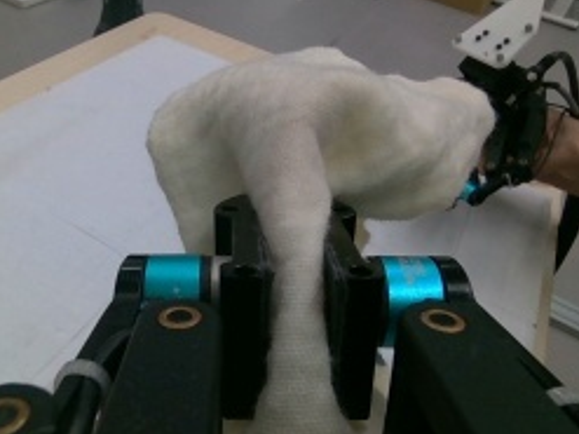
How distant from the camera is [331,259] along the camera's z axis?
8.8 centimetres

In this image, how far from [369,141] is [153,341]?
7.7cm

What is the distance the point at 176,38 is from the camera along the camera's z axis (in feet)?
2.223

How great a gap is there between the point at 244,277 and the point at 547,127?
0.411m

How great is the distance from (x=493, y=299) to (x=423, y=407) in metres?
0.393

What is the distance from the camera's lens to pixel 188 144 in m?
0.131

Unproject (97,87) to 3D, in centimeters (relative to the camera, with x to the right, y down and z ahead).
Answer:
(-20.8, -14.0, 52.9)

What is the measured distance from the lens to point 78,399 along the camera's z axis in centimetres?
5.9

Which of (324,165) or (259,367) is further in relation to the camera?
(324,165)

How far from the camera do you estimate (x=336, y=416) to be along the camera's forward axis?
0.270 ft

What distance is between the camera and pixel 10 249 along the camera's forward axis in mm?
352

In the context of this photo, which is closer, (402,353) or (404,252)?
(402,353)

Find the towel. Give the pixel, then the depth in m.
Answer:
[319, 132], 0.116 m

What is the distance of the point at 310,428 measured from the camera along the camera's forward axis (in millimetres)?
80

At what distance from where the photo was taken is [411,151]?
125 millimetres

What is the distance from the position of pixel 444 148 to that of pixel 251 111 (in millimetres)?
52

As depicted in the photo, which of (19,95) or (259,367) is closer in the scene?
(259,367)

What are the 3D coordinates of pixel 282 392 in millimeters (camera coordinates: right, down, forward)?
(-1, 28, 81)
